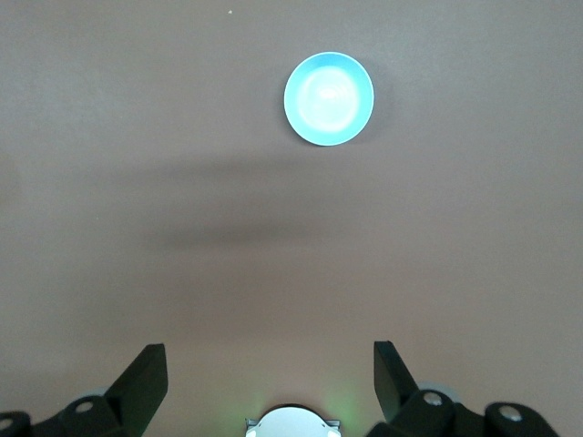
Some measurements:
> how far to strafe and how far to raise or lower to aim at the blue bowl at (329, 96)
a. 6.5 cm to the right / 19.7 cm down
b. 6.5 cm to the right / 19.7 cm up
c. 6.5 cm to the left / 19.7 cm down
d. 6.5 cm to the left / 19.7 cm up
b
> Teleop check — nudging the hand 83 cm forward, would it still be short of the blue bowl at (329, 96)?
a. No
b. Yes
a
